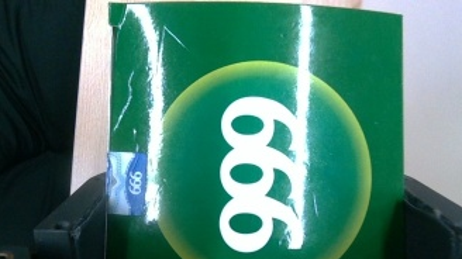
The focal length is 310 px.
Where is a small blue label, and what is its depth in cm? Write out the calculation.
Position in the image: (128, 163)
Edge pixels: (126, 152), (126, 214)
Apparent size = 214 − 152 = 62 px
True size ≈ 1.5 cm
Distance = focal length × true size ÷ apparent size = 310 × 1.5 ÷ 62 = 7.5 cm
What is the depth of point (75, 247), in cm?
6.4
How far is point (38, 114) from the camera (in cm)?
34.5
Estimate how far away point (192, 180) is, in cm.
7.6
